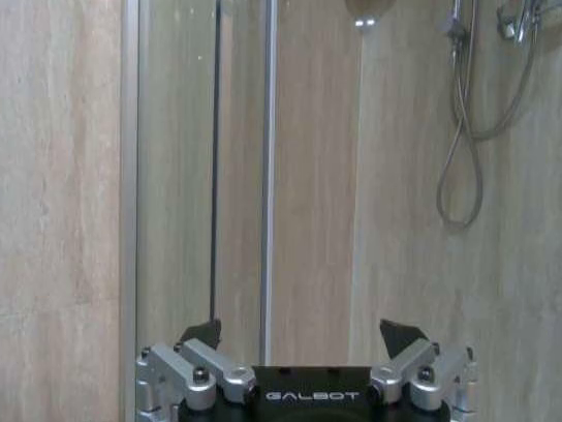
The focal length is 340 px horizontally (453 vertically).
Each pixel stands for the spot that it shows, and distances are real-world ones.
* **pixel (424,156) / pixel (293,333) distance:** 628 millimeters
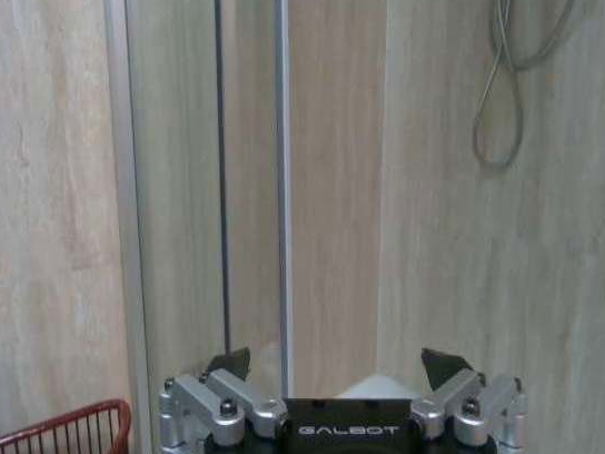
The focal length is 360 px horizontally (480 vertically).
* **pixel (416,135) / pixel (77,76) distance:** 932 millimeters
